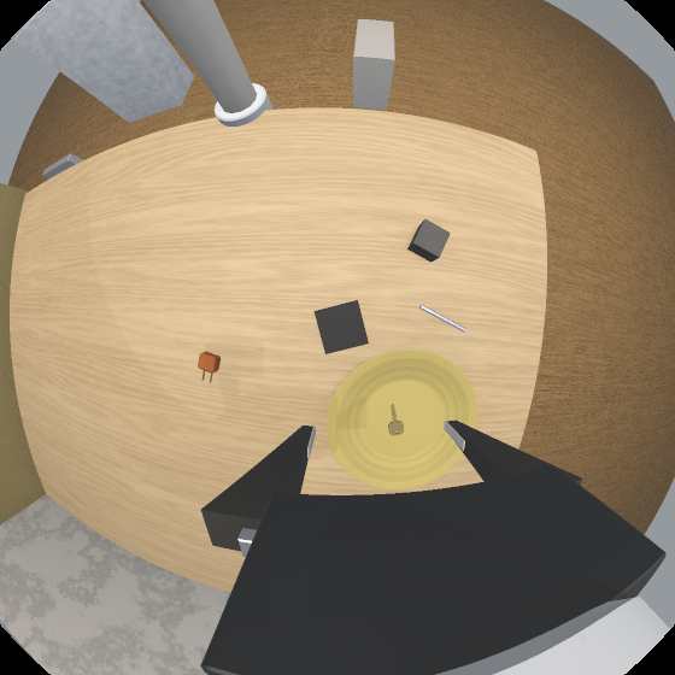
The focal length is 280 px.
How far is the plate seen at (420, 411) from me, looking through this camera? ~35.7 centimetres
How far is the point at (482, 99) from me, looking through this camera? ~104.5 centimetres
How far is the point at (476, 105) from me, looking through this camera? ~105.5 centimetres
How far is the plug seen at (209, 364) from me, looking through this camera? ~34.7 centimetres
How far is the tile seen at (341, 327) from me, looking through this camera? ~34.6 centimetres
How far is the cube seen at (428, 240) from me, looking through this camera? ~30.3 centimetres
